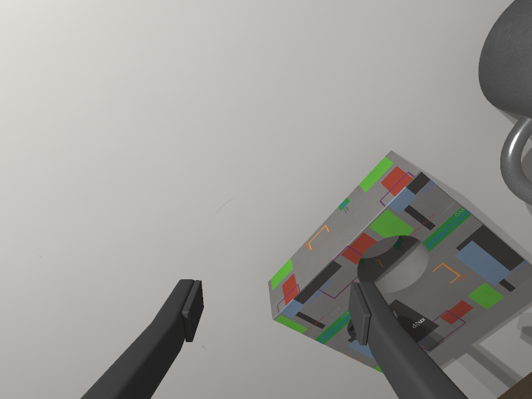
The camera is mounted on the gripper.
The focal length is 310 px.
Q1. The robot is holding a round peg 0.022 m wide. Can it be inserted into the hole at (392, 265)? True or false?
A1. true

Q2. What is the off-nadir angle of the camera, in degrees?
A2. 27 degrees

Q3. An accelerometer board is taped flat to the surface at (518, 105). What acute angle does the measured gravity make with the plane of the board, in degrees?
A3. 0 degrees

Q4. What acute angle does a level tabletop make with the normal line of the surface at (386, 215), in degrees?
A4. 90 degrees

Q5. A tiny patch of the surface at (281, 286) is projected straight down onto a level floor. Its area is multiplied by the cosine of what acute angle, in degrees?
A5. 90 degrees

